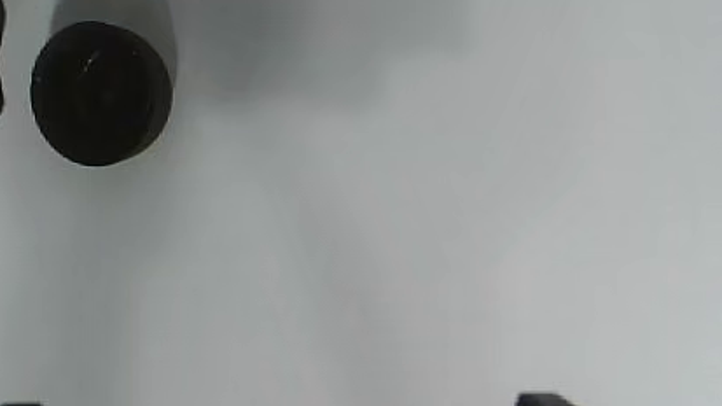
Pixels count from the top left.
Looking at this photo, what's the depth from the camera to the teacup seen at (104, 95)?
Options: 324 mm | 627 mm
324 mm
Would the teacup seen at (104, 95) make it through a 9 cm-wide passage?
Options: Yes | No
Yes
